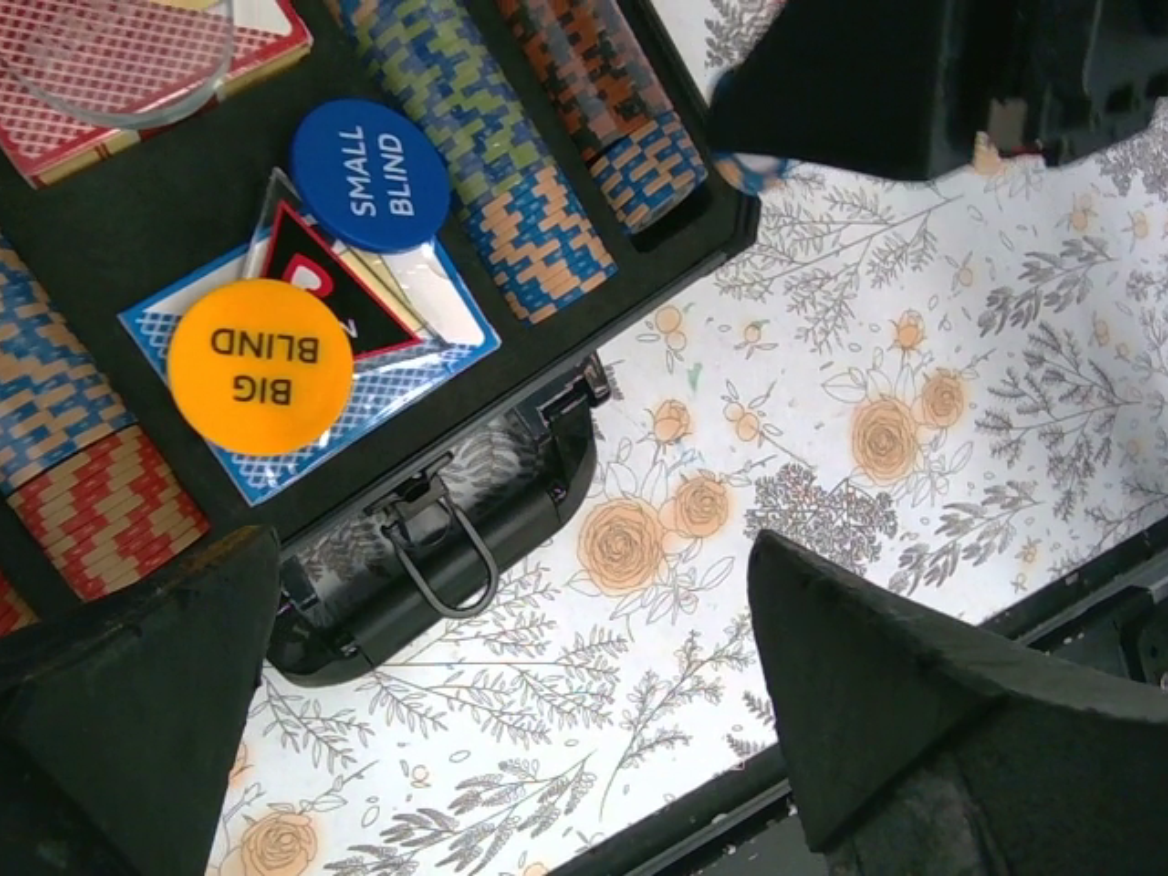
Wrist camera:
The span of the blue disc located at 371,177 from edge to edge is 47 millimeters.
The blue disc located at 371,177 appears at a camera distance of 229 millimeters.
